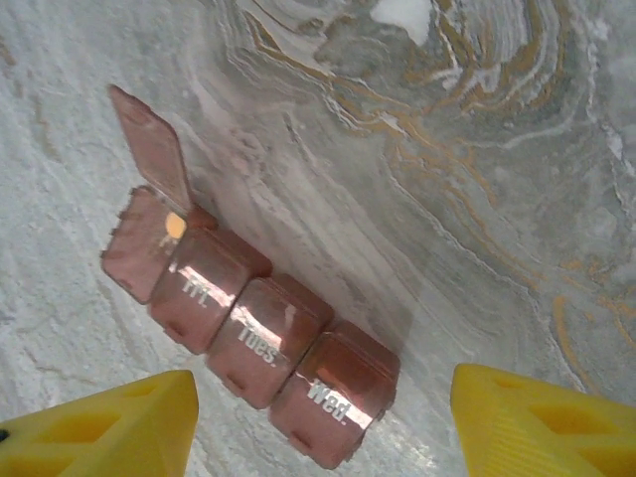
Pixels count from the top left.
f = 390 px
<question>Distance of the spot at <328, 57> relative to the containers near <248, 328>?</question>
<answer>9.8 cm.</answer>
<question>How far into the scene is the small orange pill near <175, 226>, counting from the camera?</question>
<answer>13.6 cm.</answer>
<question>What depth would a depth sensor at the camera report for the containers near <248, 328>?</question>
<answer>12.7 cm.</answer>
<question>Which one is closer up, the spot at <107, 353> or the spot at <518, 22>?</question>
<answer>The spot at <518, 22>.</answer>
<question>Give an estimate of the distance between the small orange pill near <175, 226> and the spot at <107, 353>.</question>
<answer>8.4 cm.</answer>
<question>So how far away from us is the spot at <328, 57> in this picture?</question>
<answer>13.8 cm.</answer>
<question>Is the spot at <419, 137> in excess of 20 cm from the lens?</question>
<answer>No.</answer>
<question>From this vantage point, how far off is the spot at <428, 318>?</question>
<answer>13.2 cm.</answer>
